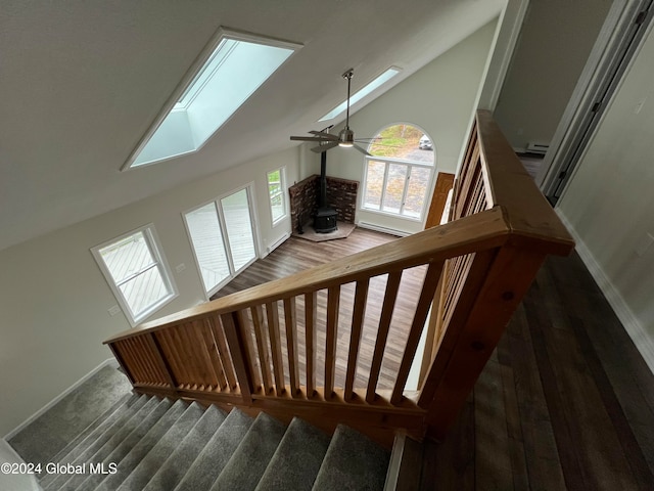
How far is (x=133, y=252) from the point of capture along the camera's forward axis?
4258mm

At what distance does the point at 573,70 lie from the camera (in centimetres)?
355

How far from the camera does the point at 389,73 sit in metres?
4.60

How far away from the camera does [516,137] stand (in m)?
4.15

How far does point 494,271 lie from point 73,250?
4.01 m

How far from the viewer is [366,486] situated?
105 cm

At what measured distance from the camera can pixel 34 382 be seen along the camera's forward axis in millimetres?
2920

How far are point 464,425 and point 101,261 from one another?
159 inches

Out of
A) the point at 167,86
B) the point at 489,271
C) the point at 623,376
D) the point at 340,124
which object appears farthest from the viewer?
the point at 340,124

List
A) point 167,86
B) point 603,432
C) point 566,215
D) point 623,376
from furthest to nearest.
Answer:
1. point 566,215
2. point 167,86
3. point 623,376
4. point 603,432

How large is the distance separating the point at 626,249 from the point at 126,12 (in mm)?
2852

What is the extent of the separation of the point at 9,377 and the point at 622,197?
18.3 ft

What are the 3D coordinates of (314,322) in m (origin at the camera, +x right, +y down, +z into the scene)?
(-0.05, 0.31, 1.07)

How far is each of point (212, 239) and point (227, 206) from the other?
751 mm

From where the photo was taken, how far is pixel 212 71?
2.27 metres

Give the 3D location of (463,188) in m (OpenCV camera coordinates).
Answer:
(1.13, -0.47, 2.20)

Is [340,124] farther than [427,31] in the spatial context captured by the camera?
Yes

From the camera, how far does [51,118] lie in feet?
4.27

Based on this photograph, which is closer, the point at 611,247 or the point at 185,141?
the point at 611,247

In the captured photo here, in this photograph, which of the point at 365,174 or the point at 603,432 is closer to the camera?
the point at 603,432

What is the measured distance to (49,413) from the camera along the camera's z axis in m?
3.06

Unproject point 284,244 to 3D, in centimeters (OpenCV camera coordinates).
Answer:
(-107, -1, 671)

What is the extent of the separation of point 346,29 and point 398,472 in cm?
273
